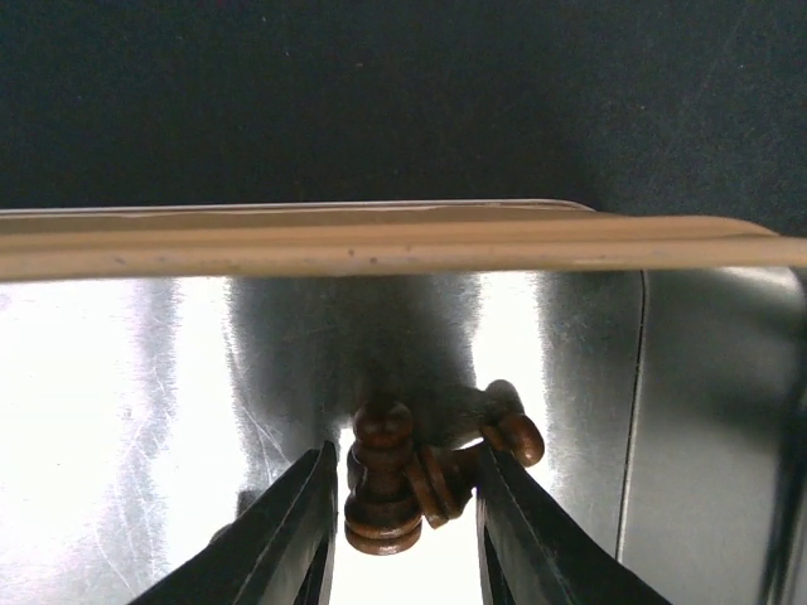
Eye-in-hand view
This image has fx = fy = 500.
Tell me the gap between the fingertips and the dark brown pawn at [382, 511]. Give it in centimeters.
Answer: 0.9cm
